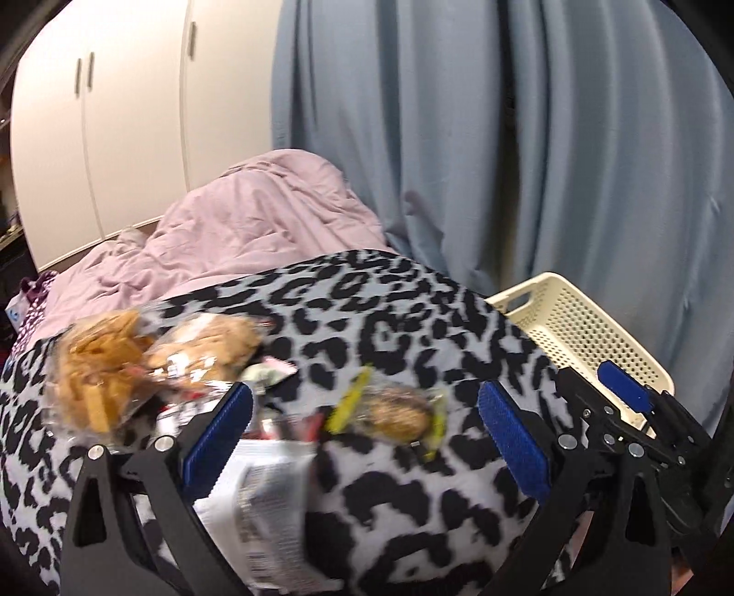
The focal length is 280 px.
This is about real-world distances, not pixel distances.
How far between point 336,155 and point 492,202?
0.680 m

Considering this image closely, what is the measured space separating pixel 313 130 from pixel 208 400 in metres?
1.199

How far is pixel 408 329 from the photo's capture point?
0.857ft

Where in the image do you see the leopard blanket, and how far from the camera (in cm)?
[404,499], 14.0 cm

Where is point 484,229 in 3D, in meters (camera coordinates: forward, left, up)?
(0.454, -0.208, 0.128)

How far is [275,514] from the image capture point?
98 millimetres

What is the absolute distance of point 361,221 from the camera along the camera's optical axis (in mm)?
811

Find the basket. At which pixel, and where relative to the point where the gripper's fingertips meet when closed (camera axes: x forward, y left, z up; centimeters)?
(592,339), offset (20.6, -35.6, -2.4)

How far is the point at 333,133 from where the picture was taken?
852 millimetres

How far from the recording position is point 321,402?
194 mm

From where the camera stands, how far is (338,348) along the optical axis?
0.238m

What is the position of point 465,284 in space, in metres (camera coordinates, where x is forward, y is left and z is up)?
(0.533, -0.196, 0.036)

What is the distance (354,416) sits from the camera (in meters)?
0.169

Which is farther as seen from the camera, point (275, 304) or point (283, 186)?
point (283, 186)

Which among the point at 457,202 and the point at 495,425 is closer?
the point at 495,425

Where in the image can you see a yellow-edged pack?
(394, 412)

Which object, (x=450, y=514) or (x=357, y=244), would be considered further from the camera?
(x=357, y=244)

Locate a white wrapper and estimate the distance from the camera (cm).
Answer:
(271, 494), 10.6 cm

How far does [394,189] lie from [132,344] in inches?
25.28

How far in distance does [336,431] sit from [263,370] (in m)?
0.070

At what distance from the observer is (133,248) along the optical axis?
72.0 cm
